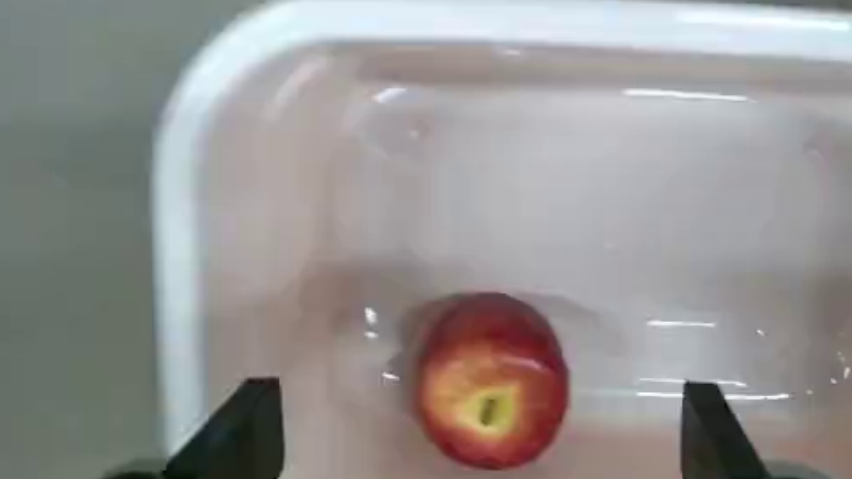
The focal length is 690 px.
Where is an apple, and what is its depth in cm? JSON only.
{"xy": [490, 398], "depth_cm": 30.4}
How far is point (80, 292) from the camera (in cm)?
36.4
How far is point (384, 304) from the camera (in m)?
0.36
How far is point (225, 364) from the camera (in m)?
0.23
